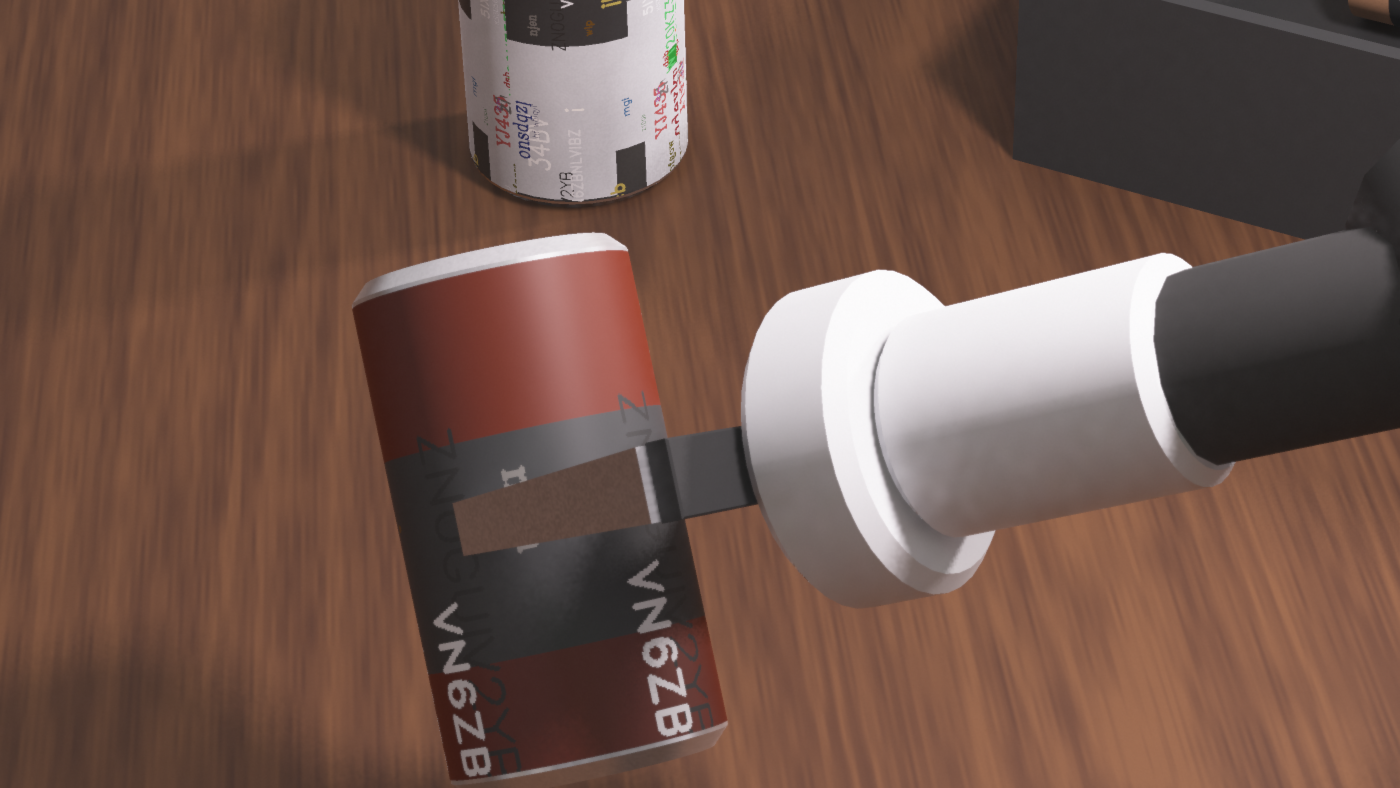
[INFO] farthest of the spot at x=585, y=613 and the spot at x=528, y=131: the spot at x=528, y=131
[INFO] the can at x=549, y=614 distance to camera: 74 centimetres
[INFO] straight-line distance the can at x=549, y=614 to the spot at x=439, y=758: 16 centimetres
